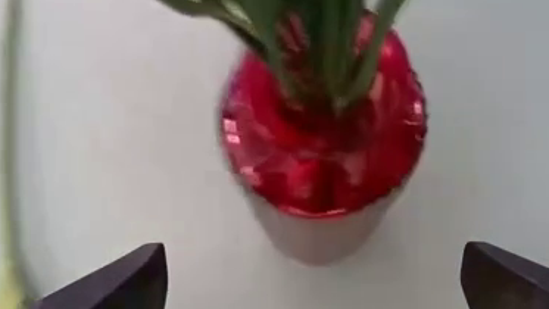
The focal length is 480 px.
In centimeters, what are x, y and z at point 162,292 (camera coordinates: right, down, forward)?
(-2.4, 3.0, 10.2)

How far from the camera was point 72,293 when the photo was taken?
77 mm

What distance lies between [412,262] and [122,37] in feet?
0.60

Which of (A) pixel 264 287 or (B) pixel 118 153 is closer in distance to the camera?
(A) pixel 264 287

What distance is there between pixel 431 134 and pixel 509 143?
0.04 metres

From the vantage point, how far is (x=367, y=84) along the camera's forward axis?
0.10 m

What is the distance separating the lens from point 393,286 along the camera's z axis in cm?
20.3

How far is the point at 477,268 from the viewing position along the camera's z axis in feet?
0.33

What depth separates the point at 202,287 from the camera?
0.21 m

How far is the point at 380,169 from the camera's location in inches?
4.06

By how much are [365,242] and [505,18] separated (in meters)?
0.13

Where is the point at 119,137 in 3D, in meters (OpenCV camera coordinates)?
(-0.076, -0.008, 0.234)

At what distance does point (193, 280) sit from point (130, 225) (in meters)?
0.04

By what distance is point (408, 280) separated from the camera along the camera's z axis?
20.3 cm

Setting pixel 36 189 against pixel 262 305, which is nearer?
pixel 262 305

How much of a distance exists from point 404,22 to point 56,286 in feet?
0.68

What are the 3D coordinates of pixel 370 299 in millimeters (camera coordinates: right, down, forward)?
(41, 63, 202)

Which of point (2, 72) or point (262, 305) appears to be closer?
point (262, 305)

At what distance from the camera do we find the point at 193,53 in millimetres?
245

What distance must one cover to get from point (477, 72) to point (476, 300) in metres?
0.16

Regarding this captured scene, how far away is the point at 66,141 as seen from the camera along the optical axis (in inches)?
9.27
